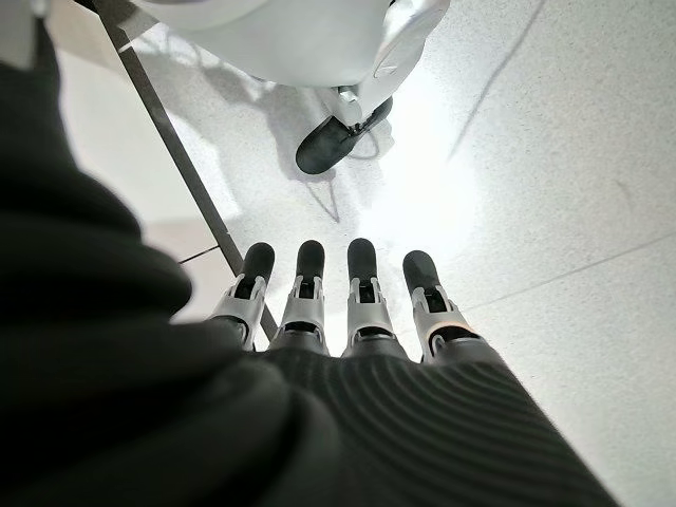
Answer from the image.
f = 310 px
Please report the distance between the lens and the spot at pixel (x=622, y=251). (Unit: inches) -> about 19.6 in
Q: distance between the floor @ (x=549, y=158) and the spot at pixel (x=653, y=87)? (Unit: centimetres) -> about 17.6 cm
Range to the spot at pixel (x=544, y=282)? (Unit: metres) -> about 0.524 m
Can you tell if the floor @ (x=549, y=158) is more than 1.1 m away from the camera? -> nope
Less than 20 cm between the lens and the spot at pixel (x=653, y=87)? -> nope
